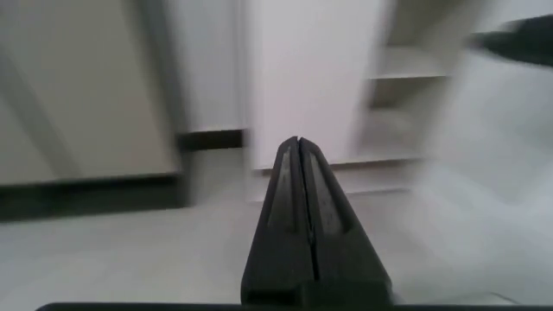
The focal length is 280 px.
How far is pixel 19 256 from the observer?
626 millimetres

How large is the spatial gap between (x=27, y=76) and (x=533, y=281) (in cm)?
110.3

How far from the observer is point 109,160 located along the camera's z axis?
590 mm

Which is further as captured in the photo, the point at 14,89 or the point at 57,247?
the point at 57,247

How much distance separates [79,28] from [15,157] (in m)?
0.319

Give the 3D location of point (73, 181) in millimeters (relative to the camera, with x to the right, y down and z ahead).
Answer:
(-447, 48, 614)

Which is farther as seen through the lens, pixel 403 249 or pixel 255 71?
pixel 403 249

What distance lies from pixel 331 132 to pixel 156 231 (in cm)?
48.0

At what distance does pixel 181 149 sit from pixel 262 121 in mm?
202

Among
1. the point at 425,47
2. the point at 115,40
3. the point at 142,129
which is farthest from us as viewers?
the point at 425,47

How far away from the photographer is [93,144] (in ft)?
1.833

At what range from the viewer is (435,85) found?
26.72 inches

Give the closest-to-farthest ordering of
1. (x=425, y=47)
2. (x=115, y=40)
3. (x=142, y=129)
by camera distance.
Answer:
(x=115, y=40)
(x=142, y=129)
(x=425, y=47)

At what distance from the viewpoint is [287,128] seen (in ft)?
1.988

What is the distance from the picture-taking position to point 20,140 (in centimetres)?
52.6

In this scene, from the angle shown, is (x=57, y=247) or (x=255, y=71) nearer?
(x=255, y=71)

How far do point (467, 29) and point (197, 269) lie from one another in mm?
772

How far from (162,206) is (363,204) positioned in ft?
1.748

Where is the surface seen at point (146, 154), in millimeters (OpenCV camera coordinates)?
(-275, -13, 594)

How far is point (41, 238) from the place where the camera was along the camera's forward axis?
65.5 centimetres

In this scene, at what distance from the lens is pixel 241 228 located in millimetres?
701

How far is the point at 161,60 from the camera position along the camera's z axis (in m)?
0.514

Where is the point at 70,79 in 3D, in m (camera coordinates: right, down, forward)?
(-0.347, -0.137, 0.467)
